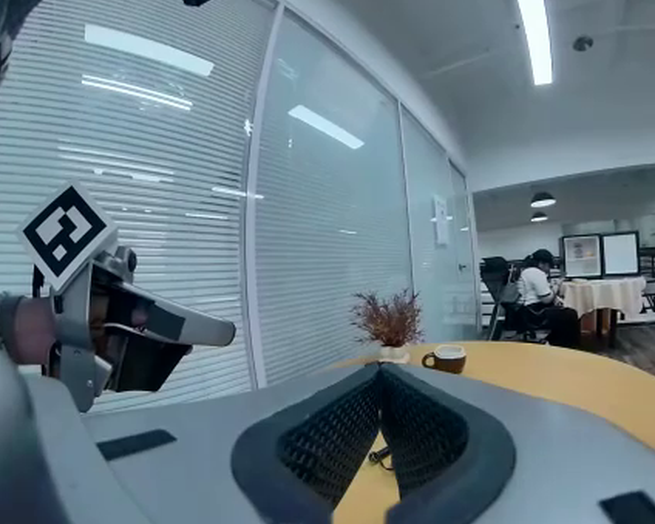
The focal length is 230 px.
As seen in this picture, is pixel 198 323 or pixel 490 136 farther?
pixel 490 136

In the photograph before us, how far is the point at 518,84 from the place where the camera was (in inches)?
78.70

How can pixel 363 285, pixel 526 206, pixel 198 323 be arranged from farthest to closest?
1. pixel 526 206
2. pixel 363 285
3. pixel 198 323

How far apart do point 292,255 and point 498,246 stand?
16.687 feet

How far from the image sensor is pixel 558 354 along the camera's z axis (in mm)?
491

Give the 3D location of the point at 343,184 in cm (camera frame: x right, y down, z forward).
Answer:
(7.1, -37.8, 110.8)

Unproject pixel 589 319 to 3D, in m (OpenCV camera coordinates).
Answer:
(2.858, 0.700, 1.549)

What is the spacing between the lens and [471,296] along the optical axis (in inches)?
102.19

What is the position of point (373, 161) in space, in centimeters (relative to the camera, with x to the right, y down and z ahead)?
(25.3, -59.7, 129.0)

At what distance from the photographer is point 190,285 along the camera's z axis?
2.189 ft

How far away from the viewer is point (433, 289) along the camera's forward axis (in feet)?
5.704

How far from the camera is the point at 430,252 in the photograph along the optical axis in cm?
175.2

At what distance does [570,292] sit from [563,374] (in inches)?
74.75

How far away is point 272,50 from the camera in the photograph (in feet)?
2.661

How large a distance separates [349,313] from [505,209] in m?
4.690

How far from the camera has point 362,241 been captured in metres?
1.176

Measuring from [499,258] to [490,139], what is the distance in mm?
1976

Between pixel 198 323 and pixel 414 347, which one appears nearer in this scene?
pixel 198 323

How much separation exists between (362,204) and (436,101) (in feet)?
7.227

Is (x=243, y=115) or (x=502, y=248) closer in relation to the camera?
(x=243, y=115)

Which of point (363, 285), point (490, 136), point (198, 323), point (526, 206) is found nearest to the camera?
point (198, 323)

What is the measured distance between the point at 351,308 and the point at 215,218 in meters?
0.689

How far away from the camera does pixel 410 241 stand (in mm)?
1524
